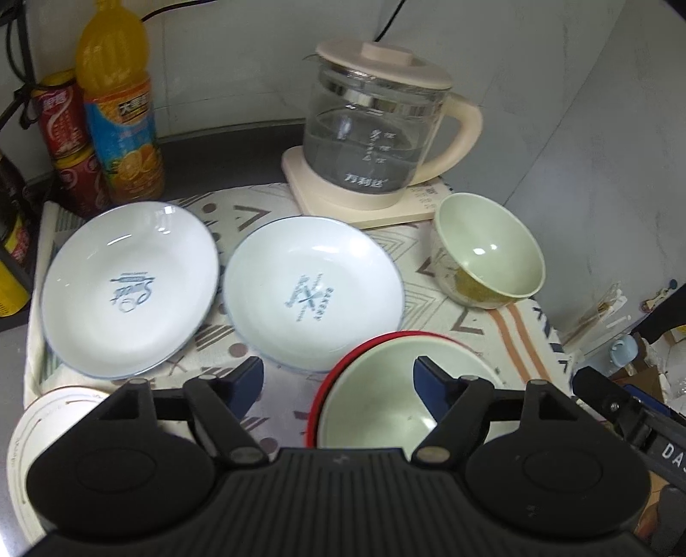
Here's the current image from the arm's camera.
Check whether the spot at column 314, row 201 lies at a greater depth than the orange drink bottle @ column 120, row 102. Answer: Yes
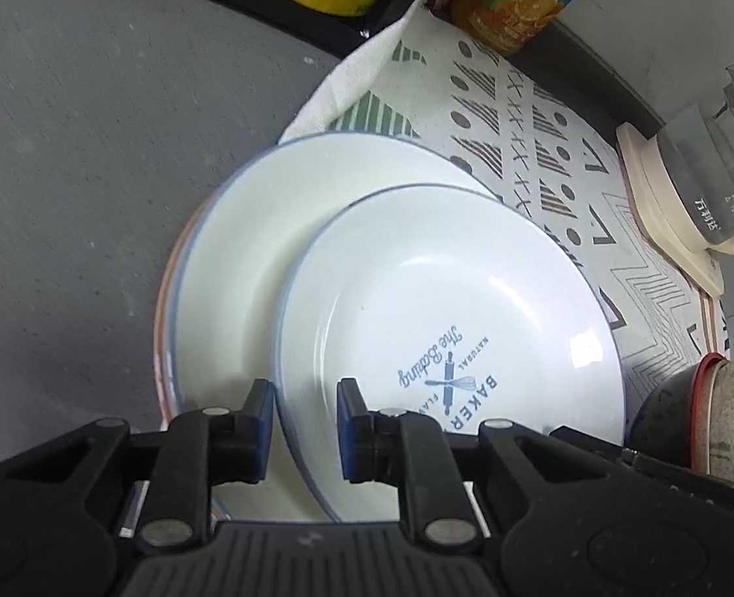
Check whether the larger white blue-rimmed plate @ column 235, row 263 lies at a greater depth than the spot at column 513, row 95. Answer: No
